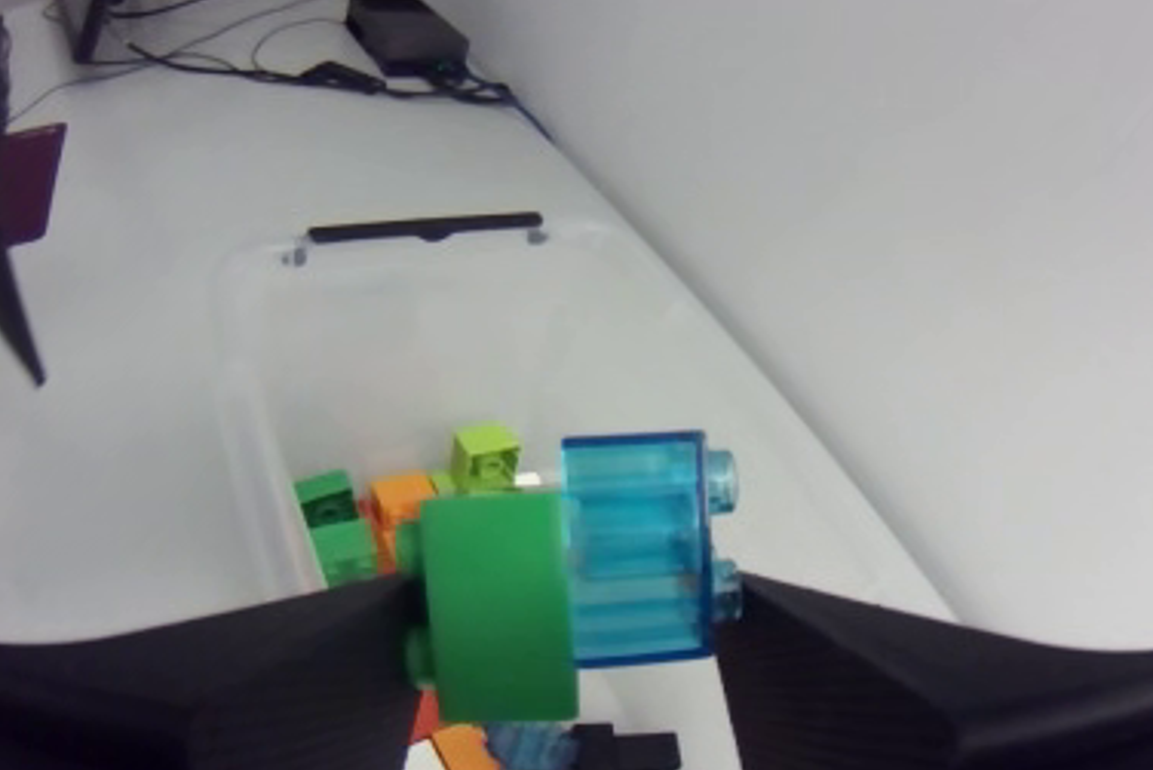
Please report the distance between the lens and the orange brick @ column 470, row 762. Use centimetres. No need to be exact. about 27 cm
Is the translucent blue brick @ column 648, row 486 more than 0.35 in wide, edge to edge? yes
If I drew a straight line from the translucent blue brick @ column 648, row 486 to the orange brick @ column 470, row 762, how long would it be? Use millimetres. about 224 mm
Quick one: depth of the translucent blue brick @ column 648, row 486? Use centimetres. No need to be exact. about 11 cm
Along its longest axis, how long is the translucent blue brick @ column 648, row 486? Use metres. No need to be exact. about 0.04 m
